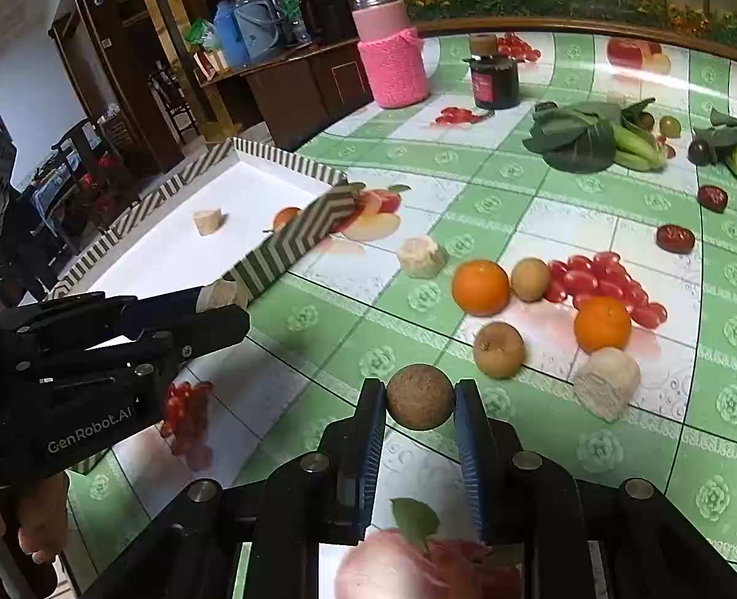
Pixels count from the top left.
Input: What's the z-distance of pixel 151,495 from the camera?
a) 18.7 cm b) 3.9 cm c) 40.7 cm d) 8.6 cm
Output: a)
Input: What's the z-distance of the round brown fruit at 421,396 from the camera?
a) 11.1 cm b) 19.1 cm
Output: a)
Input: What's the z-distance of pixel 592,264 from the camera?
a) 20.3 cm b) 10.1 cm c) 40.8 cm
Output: a)
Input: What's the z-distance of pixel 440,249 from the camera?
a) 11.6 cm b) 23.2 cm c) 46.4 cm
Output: b)
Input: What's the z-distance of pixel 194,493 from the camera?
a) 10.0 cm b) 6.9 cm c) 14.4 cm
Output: b)
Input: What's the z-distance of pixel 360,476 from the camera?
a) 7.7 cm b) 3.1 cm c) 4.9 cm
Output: a)
